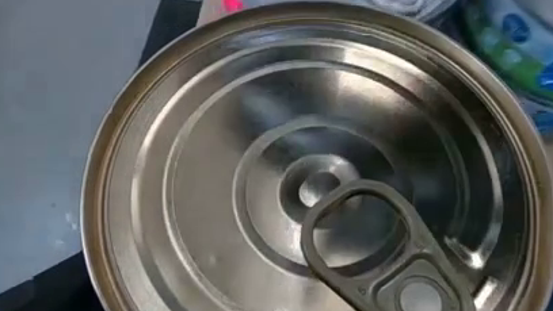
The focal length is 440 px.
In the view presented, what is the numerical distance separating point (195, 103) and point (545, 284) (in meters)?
0.071

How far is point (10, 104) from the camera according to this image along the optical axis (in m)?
1.387

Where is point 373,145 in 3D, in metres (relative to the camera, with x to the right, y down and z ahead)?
(0.019, -0.002, 0.089)

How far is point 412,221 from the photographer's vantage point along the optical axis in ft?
0.252

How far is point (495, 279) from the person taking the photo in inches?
3.00

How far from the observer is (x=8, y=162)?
1.322 m

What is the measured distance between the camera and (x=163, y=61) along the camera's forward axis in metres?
0.087

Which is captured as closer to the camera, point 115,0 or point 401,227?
point 401,227

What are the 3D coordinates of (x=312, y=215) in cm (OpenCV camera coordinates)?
(0.7, 1.1, 8.1)

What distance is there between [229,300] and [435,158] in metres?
0.047

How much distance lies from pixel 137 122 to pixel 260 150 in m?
0.025

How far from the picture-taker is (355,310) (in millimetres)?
72

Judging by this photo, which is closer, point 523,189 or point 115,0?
point 523,189

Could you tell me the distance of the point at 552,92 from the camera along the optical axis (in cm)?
14.2

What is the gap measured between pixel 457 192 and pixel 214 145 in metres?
0.048

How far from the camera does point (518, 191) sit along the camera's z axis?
7.8cm
